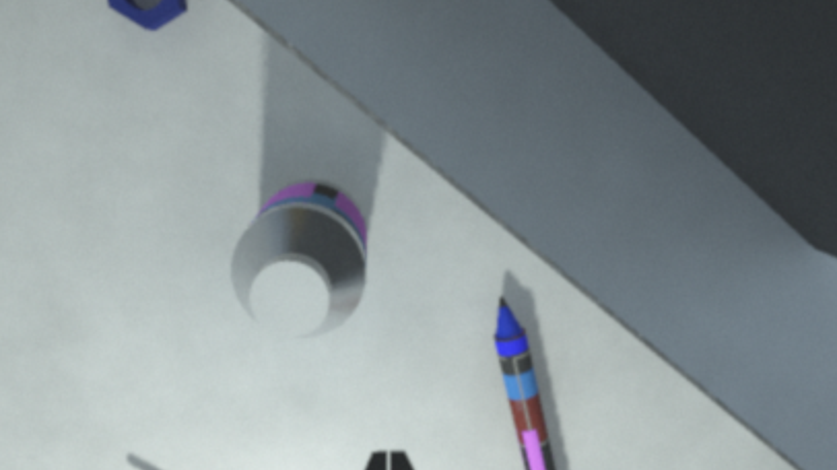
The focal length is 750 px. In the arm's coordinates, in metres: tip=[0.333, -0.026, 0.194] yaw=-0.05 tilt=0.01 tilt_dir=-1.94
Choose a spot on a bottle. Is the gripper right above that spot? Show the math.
Bottle: at (302, 260)
Spot straight below the gripper: (380, 230)
Error right in the picture ≈ -0.031 m
Error up in the picture ≈ 0.013 m, ignoring height (the point only appears below the landing spot because of the viewpoint)
Picture right, in the arm's axes = (cos(yaw), sin(yaw)) = (cos(-0.05), sin(-0.05)) = (0.999, -0.050)
Picture up, in the arm's axes = (-sin(yaw), cos(yaw)) = (0.050, 0.999)
Move = error right × picture right + error up × picture up = -0.031 × (0.999, -0.050) + 0.013 × (0.050, 0.999) = (-0.030, 0.015) m
New position = tip + move = (0.333, -0.026) + (-0.030, 0.015) = (0.303, -0.011) m
Length of the move = √((-0.030)² + 0.015²) = 0.034 m
Lined up (within 0.02 m)? 0.034 ≥ 0.02, so no
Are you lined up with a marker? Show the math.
Marker: at (526, 413)
Spot straight below the gripper: (380, 230)
Error right in the picture ≈ 0.080 m
Error up in the picture ≈ -0.098 m
Picture right, in the arm's axes = (cos(yaw), sin(yaw)) = (cos(-0.05), sin(-0.05)) = (0.999, -0.050)
Picture up, in the arm's axes = (-sin(yaw), cos(yaw)) = (0.050, 0.999)
Move = error right × picture right + error up × picture up = 0.080 × (0.999, -0.050) + (-0.098) × (0.050, 0.999) = (0.075, -0.102) m
New position = tip + move = (0.333, -0.026) + (0.075, -0.102) = (0.408, -0.128) m
Length of the move = √(0.075² + (-0.102)²) = 0.127 m
Lined up (within 0.02 m)? 0.127 ≥ 0.02, so no
